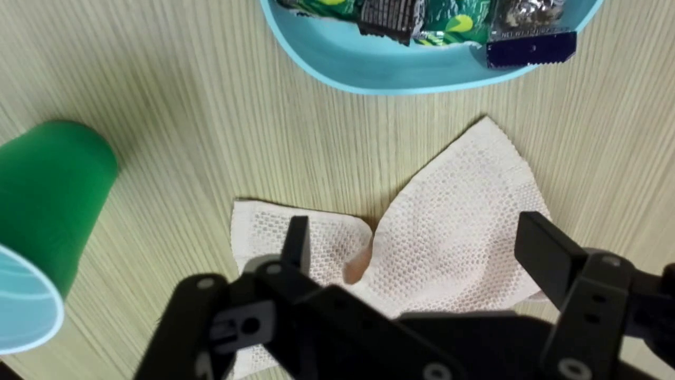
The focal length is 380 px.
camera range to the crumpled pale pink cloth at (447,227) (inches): 12.9
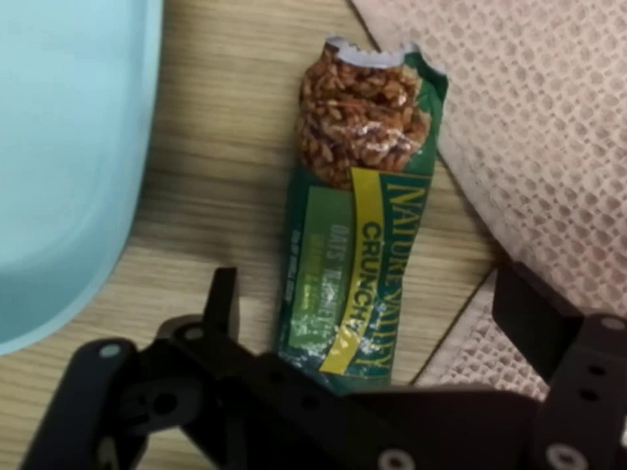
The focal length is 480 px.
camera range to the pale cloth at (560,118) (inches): 6.2
